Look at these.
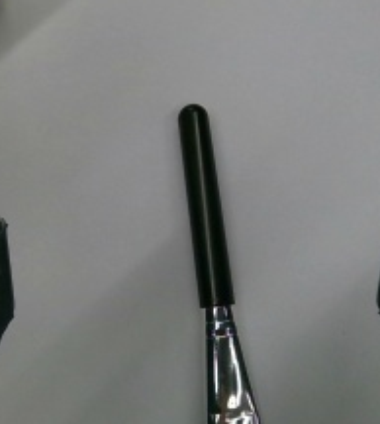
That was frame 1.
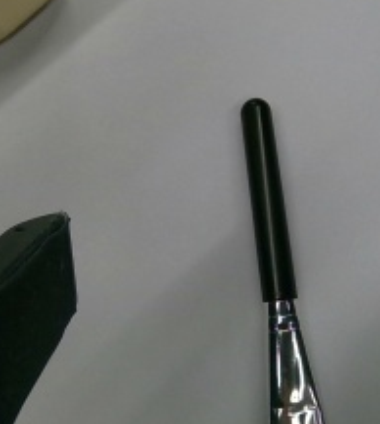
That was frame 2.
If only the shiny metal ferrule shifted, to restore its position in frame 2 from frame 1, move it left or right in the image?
right
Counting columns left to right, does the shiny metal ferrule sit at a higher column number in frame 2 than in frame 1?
yes
